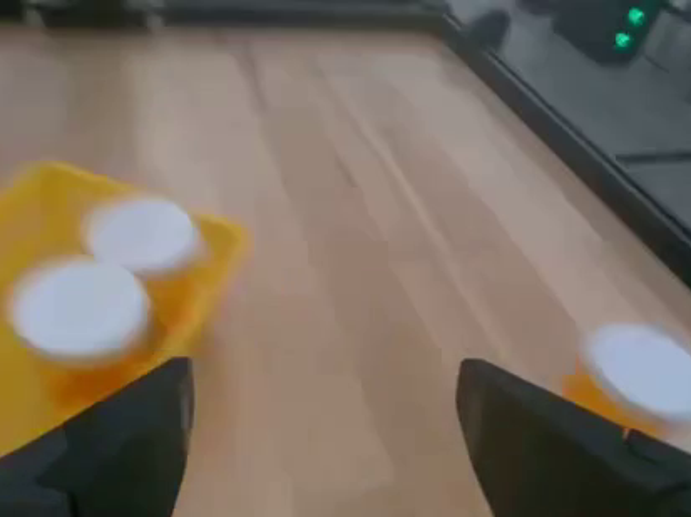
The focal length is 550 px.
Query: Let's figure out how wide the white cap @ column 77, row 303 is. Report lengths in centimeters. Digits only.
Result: 5
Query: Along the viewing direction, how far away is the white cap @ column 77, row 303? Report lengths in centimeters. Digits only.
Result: 19
